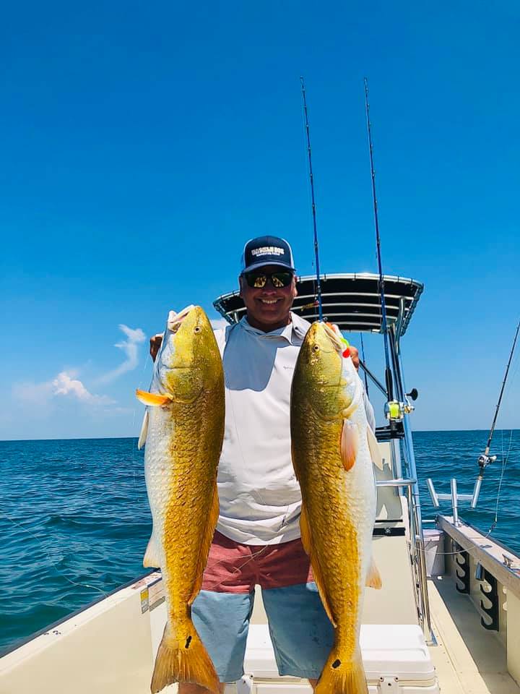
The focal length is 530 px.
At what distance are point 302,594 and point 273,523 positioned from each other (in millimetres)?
460

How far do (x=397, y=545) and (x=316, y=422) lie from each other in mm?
3661

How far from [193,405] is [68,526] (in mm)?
15395

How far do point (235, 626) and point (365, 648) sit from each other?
1.35m

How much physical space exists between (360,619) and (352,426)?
96 centimetres

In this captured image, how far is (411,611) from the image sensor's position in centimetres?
512

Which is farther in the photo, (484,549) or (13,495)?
(13,495)

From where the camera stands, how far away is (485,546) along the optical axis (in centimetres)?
587

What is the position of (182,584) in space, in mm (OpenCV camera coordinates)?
(-358, 1093, 2428)

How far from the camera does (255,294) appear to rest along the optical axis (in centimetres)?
317

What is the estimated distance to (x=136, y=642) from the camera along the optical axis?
433 cm

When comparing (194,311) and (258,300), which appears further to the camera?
(258,300)

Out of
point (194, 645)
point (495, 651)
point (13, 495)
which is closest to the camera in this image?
point (194, 645)

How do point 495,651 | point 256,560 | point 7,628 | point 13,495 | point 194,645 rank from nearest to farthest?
point 194,645 → point 256,560 → point 495,651 → point 7,628 → point 13,495

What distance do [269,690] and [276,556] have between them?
165cm

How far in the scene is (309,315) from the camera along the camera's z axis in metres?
6.57

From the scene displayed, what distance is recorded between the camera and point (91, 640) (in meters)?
3.78

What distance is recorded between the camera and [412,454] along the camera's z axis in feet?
18.4

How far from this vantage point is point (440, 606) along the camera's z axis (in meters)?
6.59

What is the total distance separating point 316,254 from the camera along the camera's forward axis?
6.39 m

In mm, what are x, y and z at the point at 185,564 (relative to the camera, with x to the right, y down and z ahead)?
(-341, 999, 2426)

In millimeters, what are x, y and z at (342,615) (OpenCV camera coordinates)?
(398, 1293, 2539)

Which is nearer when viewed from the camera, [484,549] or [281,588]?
[281,588]
